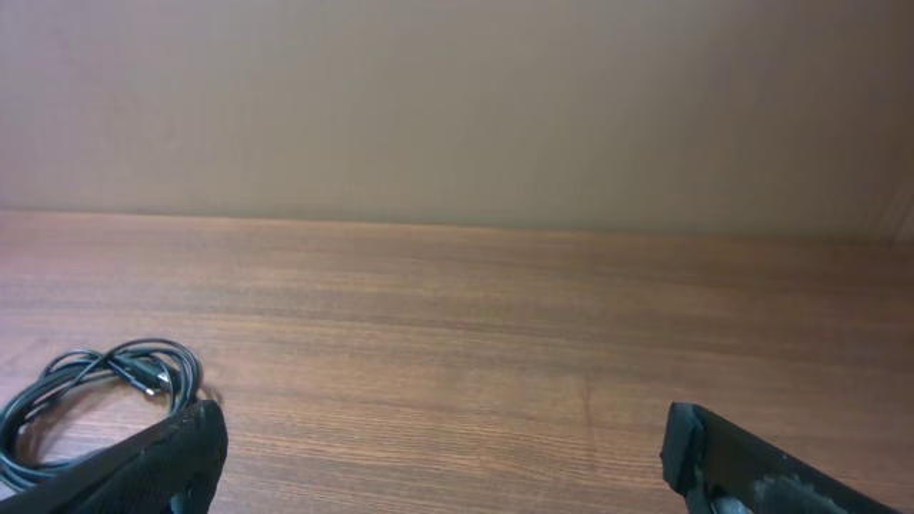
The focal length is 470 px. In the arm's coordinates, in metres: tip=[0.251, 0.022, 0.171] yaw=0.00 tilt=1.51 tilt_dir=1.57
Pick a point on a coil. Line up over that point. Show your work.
Coil: pixel (86, 393)
Where the gripper would land: below the image
Error right in the image: about -0.283 m
Error up in the image: about 0.194 m
Image right, in the arm's axes = (cos(yaw), sin(yaw)) = (cos(0.00), sin(0.00)) = (1.000, 0.000)
Image up, in the arm's axes = (-sin(yaw), cos(yaw)) = (0.000, 1.000)
Move = error right * image right + error up * image up = -0.283 * (1.000, 0.000) + 0.194 * (0.000, 1.000) = (-0.283, 0.194) m
Target = tip + move = (0.251, 0.022) + (-0.283, 0.194) = (-0.032, 0.216) m
Length of the move = sqrt((-0.283)^2 + 0.194^2) = 0.343 m
Lined up to begin with (within 0.02 m)? 0.343 >= 0.02, so no
